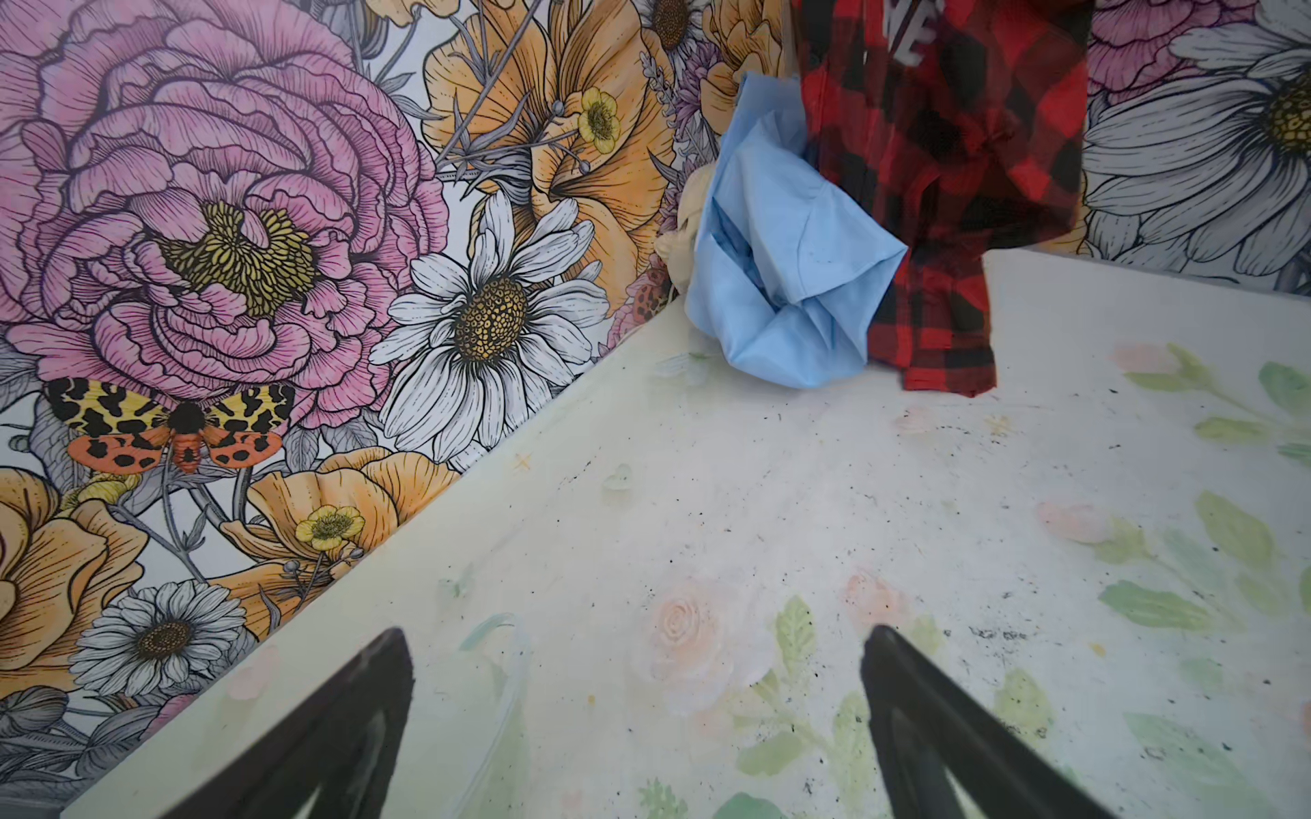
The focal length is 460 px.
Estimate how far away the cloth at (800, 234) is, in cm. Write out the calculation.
True size: about 20.8 cm
Edge pixels: (704, 209), (899, 261)
Size in pixels = sqrt((899 - 704)^2 + (261 - 209)^2) = 202 px
Distance = focal length * true size / size in pixels = 460 * 20.8 / 202 = 47.4 cm
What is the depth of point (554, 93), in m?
0.50
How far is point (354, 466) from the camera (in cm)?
51.7
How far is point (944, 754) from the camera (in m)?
0.08
